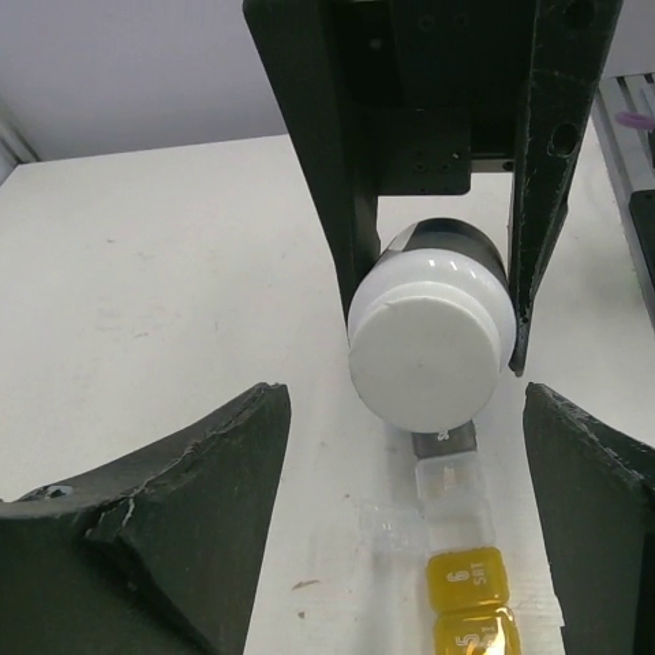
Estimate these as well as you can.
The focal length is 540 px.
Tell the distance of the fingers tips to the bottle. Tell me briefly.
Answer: Close to 2.9 centimetres.
